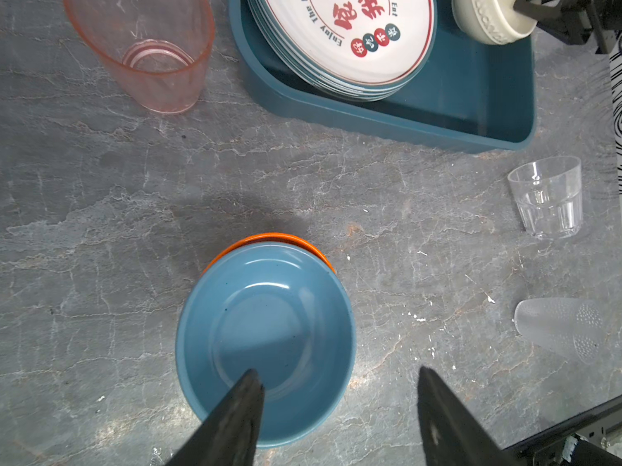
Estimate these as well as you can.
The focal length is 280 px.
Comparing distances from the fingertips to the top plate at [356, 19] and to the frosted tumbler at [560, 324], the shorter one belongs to the top plate.
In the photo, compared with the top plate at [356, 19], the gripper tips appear lower.
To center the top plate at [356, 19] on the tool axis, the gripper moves 20 millimeters right and 135 millimeters up.
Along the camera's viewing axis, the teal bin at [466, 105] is 386 millimeters out.
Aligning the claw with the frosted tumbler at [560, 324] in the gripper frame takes 276 millimeters right and 172 millimeters down.
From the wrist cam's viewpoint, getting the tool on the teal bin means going up.
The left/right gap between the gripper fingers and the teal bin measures 180 millimeters right.
